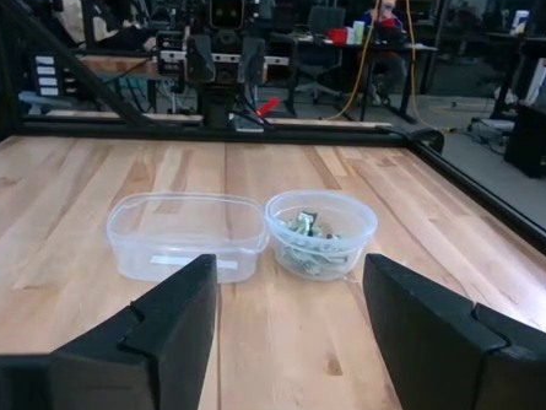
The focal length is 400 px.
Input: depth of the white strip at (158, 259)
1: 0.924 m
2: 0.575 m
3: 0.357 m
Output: 3
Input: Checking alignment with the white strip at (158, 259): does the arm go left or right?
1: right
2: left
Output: 2
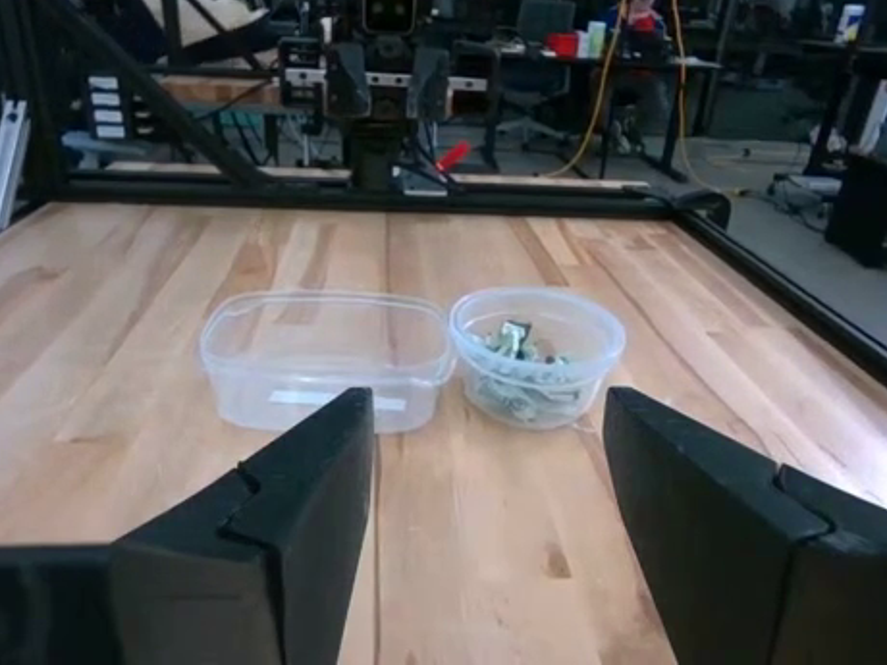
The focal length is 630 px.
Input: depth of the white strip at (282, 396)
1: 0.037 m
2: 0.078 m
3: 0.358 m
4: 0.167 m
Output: 3
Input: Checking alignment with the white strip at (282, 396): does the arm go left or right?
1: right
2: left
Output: 2
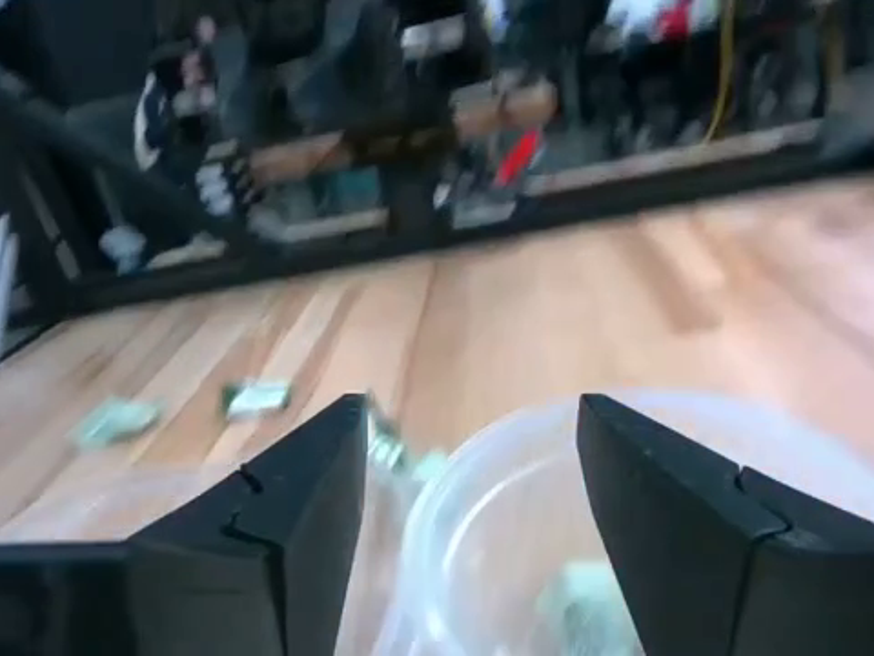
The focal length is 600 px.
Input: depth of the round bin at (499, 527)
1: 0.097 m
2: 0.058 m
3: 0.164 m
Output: 3
